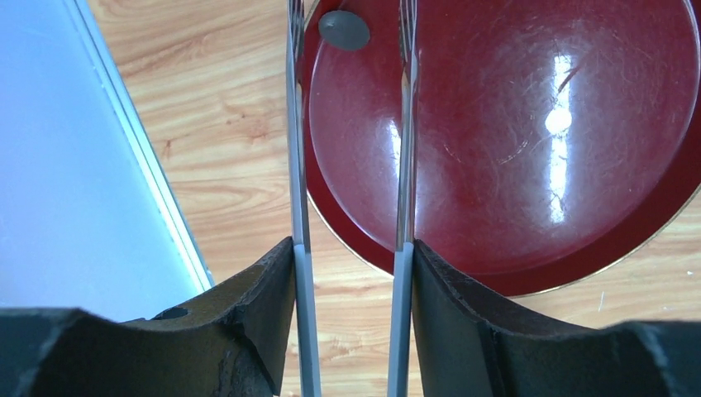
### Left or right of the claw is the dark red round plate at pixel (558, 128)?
Right.

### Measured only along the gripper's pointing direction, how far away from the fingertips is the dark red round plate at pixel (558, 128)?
~132 mm.

